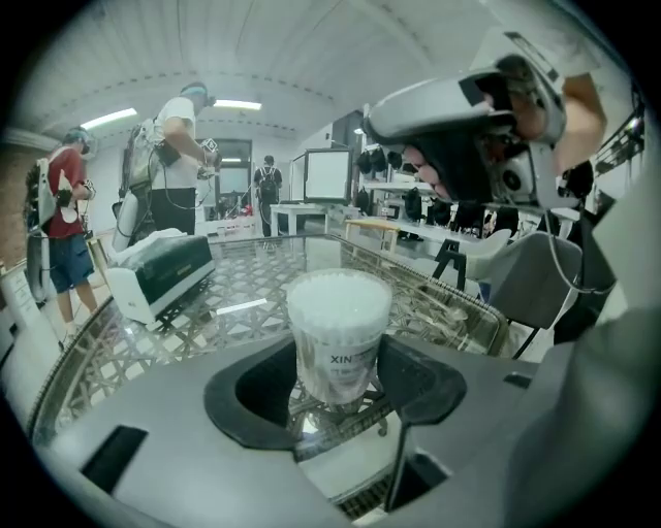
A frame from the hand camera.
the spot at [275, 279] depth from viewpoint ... 294 millimetres
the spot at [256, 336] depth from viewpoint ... 168 millimetres
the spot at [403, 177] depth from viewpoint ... 1261 millimetres
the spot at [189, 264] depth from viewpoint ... 189 millimetres
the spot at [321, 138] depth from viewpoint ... 4186 millimetres
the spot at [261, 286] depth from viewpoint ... 269 millimetres
